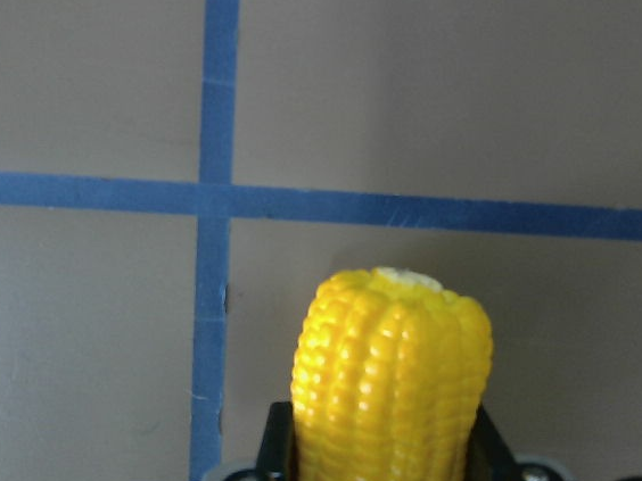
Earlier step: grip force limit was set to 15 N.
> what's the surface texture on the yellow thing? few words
rows of shiny, rounded bumps
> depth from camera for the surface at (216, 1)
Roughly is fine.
About 15 centimeters.
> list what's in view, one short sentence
There's a yellow corn cob, blue tape lines on a grey surface, and dark gripper parts at the bottom edge.
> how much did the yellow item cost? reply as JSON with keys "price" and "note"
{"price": null, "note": "can't tell the price from a photo"}
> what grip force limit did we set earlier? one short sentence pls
The grip force limit was set to 15 N.
